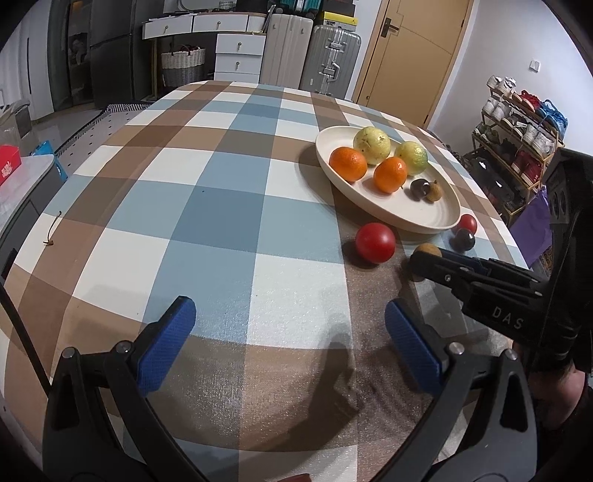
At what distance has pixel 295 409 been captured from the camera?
0.096 m

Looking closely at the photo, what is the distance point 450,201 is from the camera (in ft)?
0.800

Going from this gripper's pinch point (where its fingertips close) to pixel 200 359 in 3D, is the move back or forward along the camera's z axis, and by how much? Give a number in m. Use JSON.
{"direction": "back", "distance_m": 0.025}

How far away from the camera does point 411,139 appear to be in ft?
1.415

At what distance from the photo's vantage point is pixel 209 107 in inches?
13.02

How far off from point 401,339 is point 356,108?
0.544 meters

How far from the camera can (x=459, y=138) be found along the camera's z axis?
164.5cm

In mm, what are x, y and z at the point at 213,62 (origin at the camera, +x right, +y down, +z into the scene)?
(-608, -1341, 1356)

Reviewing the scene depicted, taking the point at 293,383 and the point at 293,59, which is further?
the point at 293,59

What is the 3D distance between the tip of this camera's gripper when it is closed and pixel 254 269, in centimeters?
3.4

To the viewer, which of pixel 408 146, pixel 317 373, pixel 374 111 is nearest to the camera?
pixel 317 373

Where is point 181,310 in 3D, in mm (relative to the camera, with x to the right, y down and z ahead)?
(-51, 37, 95)

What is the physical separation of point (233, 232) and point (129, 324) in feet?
0.333

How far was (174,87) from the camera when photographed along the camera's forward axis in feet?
4.431

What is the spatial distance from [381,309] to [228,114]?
33.9 cm

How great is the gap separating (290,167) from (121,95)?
2103mm

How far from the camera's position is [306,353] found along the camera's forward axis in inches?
4.76

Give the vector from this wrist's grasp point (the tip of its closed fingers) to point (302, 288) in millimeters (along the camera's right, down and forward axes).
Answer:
(8, 3, 19)

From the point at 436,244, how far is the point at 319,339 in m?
0.170

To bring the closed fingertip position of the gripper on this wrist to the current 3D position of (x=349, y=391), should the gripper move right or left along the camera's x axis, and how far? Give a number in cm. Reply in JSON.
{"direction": "right", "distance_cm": 3.5}

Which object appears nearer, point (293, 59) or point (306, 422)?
point (306, 422)

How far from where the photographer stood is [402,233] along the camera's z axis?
0.207 m

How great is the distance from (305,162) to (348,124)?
0.200 metres

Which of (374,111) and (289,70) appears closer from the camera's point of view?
(374,111)

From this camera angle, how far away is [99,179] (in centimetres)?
17.7

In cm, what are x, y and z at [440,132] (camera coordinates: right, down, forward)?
(163.8, -108.2, 192.6)

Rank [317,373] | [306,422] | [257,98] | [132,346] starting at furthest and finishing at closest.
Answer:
[257,98] → [317,373] → [306,422] → [132,346]
